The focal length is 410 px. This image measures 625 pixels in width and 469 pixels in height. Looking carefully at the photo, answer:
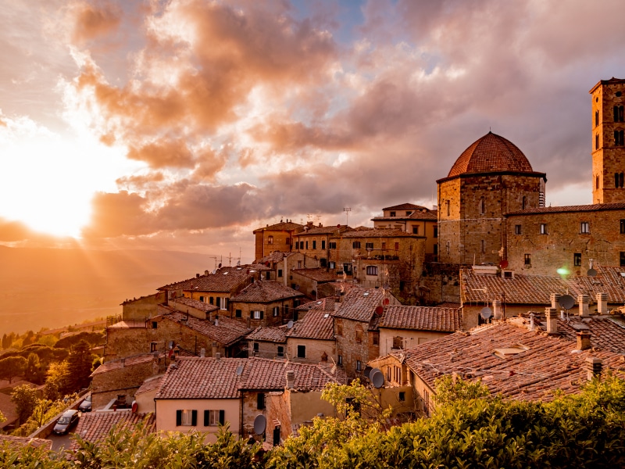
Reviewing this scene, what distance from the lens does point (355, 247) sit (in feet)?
180

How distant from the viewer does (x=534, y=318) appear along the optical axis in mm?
17719

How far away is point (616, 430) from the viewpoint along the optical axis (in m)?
7.48

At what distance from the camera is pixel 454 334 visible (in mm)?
19531

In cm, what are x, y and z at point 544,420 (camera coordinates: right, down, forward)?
(427, 343, 747)

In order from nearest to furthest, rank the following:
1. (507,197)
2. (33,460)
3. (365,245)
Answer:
(33,460)
(507,197)
(365,245)

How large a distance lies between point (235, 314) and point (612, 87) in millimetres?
51393

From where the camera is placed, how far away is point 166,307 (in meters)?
36.6

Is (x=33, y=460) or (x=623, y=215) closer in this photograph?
(x=33, y=460)

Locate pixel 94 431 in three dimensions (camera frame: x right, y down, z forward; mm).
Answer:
(-11578, 10418, 21531)

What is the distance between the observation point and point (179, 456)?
6.23 metres

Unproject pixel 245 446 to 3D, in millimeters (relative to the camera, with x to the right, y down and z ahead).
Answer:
(-1117, 3546, 6789)

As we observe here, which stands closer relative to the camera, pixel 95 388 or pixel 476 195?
pixel 95 388

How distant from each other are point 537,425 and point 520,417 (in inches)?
11.5

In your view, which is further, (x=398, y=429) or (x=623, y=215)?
(x=623, y=215)

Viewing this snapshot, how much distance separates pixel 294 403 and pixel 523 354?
8.72 meters

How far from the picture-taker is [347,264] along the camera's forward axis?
5666 cm

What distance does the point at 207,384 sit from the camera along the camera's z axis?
22469mm

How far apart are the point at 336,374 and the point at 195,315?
18946 mm

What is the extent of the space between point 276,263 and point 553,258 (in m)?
32.7

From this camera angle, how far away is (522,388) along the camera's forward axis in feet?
38.5

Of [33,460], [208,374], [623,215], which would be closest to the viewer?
[33,460]

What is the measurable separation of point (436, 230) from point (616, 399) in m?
54.8
